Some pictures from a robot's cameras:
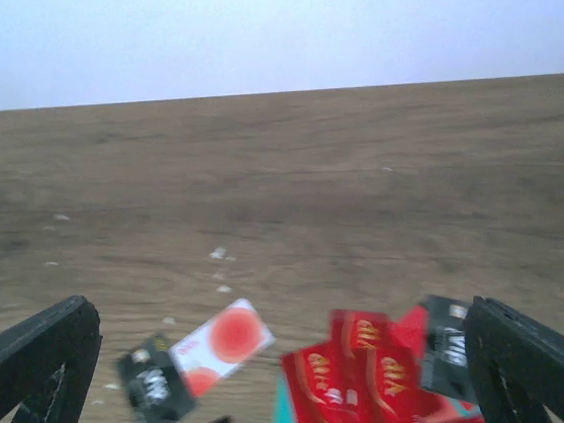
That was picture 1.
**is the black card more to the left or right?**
Right.

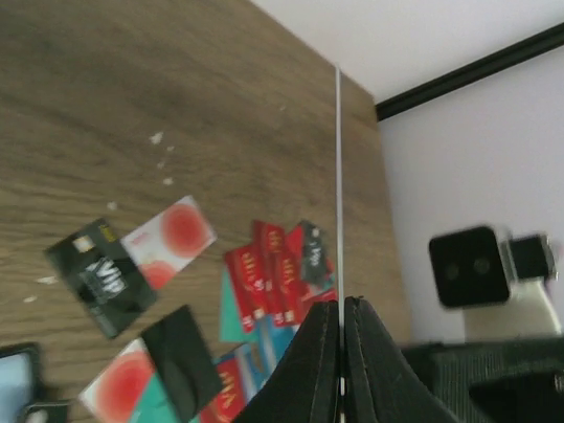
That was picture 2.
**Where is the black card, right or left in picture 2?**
Left.

